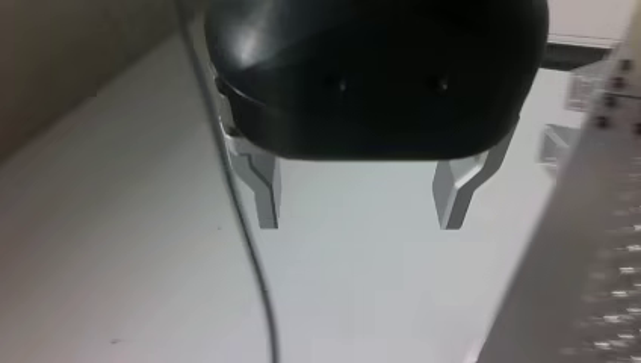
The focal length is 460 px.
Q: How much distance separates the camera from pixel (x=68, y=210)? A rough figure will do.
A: 5 feet.
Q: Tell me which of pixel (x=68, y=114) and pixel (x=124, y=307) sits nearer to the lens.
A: Pixel (x=124, y=307).
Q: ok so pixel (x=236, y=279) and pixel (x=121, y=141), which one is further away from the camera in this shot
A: Pixel (x=121, y=141).
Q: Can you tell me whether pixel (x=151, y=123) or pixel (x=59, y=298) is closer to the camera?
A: Pixel (x=59, y=298).
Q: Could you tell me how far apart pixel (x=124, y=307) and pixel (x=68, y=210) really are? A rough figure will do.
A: 2 feet.
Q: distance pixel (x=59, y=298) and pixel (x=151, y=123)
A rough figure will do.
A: 3 feet.
